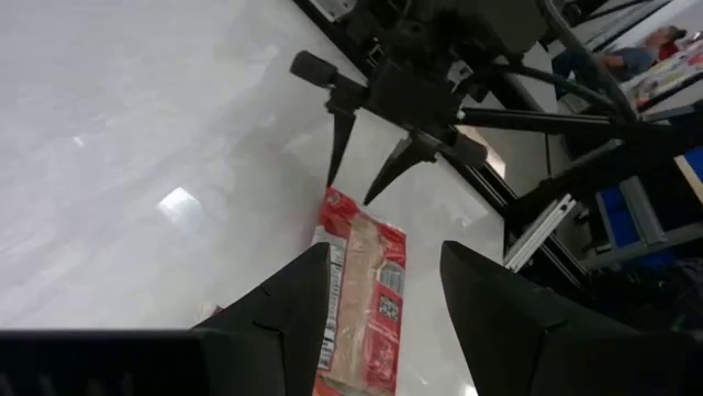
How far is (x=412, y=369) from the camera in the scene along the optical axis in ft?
1.006

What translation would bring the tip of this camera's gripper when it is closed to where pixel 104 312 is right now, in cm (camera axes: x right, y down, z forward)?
(-14.7, 4.2, 8.4)

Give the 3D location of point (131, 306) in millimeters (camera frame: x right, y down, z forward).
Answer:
(-128, 60, 202)

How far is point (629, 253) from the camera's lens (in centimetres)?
222.6

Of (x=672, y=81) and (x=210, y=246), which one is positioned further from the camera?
(x=672, y=81)

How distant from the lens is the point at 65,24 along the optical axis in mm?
257

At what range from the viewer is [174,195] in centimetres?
24.9

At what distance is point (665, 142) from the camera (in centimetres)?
41.9

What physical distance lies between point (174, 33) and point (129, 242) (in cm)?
20.4

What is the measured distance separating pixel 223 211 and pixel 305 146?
12.0cm

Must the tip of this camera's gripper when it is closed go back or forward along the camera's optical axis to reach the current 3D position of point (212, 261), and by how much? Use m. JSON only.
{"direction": "forward", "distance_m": 0.135}

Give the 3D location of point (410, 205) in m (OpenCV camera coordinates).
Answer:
(0.066, 0.004, 0.420)

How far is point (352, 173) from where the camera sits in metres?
0.382

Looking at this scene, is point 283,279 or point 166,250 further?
point 166,250

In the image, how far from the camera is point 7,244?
18.2 cm

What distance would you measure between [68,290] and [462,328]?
0.676 ft

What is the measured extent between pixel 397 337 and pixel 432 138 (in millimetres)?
167

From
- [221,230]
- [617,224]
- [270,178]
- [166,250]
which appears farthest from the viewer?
[617,224]

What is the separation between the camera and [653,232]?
218.0cm

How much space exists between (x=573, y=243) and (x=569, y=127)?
10.221 ft

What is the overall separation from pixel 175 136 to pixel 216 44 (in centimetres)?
12.7

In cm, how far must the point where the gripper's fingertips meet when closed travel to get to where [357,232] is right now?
22.9

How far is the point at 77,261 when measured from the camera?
19.7cm

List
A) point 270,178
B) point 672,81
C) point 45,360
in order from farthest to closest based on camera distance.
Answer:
1. point 672,81
2. point 270,178
3. point 45,360

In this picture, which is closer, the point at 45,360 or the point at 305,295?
the point at 45,360

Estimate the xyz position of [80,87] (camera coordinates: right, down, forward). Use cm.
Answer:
(-18.9, -7.9, 24.3)

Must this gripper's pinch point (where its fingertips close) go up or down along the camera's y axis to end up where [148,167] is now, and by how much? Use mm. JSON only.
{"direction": "up", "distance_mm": 43}
